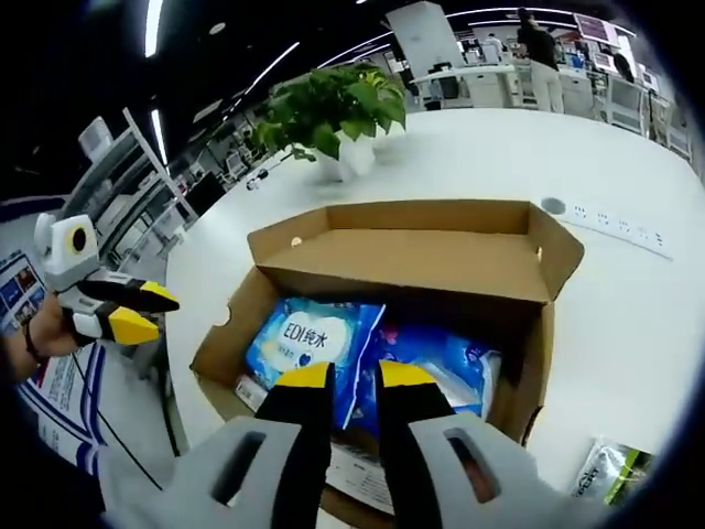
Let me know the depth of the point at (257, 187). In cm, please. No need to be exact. Around 95 cm.
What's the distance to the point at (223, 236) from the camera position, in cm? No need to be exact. The camera is 71 cm from the point at (223, 236).
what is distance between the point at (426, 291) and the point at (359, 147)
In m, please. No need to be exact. About 0.46 m apart.
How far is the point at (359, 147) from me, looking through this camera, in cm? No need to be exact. Approximately 51 cm.
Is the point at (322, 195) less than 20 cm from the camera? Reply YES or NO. NO
